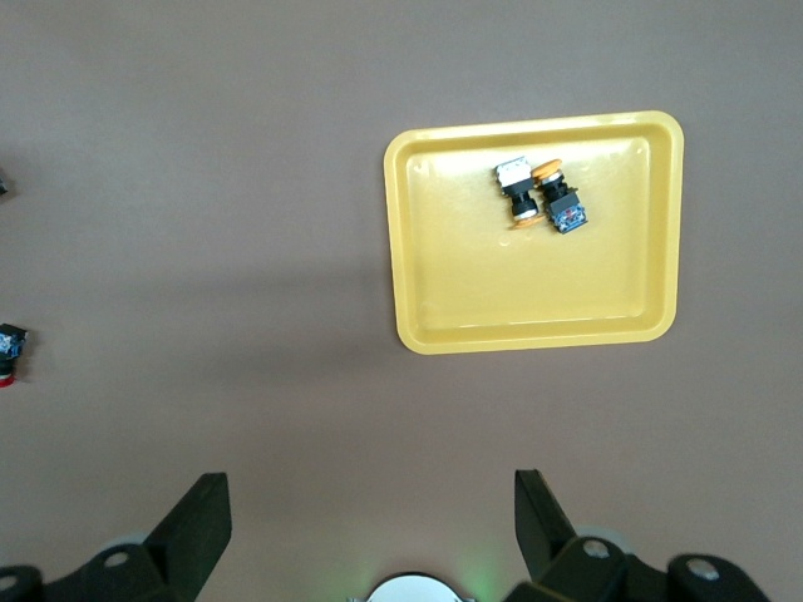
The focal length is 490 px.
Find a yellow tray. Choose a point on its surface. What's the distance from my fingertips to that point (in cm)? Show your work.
Where the fingertips would meet: at (372, 479), depth ≈ 16.4 cm
Yellow tray: at (481, 285), depth ≈ 60.3 cm
Forward = object depth - fingertip depth = 60.3 - 16.4 = 43.9 cm
Right of the fingertips ≈ 10.6 cm
Down from the fingertips ≈ -8.2 cm
Distance = √(forward² + right² + down²) = √(43.9² + 10.6² + (-8.2)²) = 45.9 cm
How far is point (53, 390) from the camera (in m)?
0.662
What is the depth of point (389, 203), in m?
0.564
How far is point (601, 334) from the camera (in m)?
0.586
